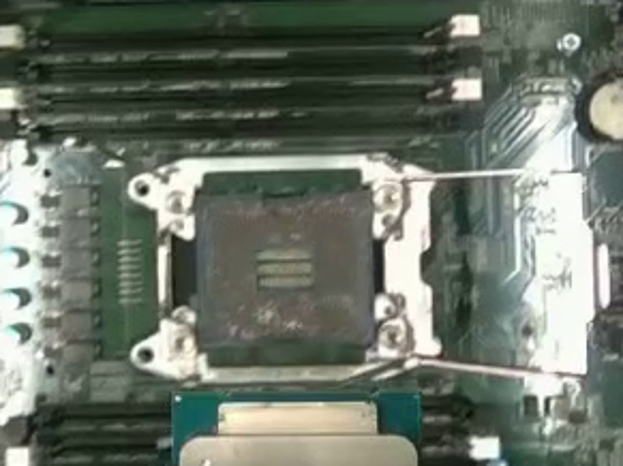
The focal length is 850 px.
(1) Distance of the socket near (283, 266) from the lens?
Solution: 28.6 cm
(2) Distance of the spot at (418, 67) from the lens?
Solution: 28.7 cm
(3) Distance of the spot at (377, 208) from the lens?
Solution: 28.5 cm
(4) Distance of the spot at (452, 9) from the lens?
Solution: 28.8 cm
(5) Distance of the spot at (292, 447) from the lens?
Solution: 15.0 cm
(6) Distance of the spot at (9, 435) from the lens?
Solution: 26.4 cm
